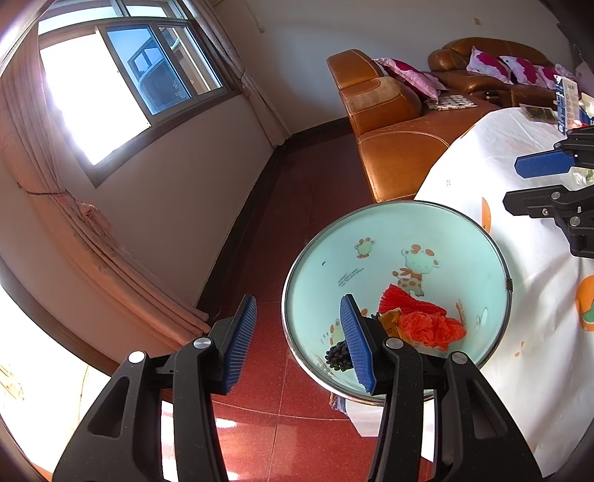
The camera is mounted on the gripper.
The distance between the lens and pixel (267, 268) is 124.7 centimeters.
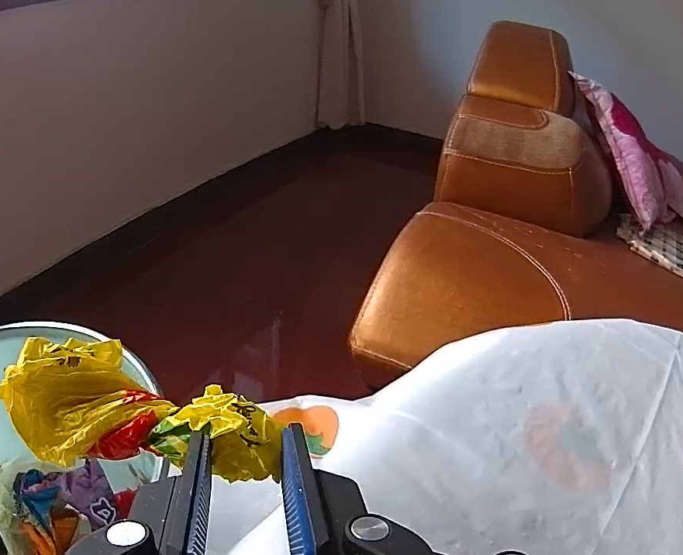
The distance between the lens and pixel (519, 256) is 90.1 centimeters.
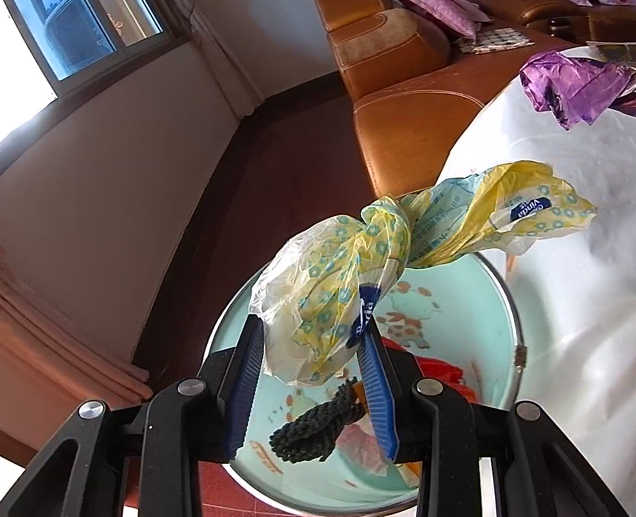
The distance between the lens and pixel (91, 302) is 93.8 centimeters.
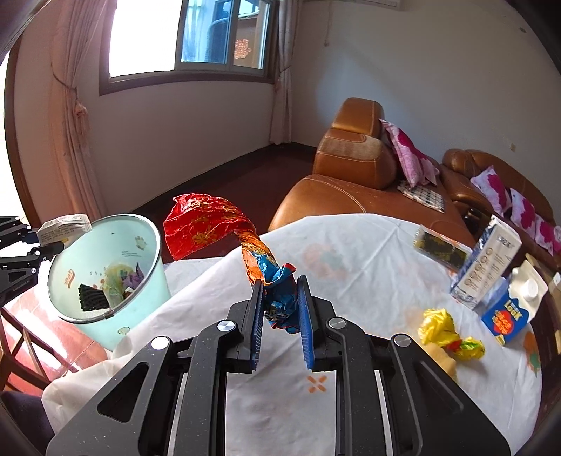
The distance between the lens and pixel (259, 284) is 10.7 centimeters.
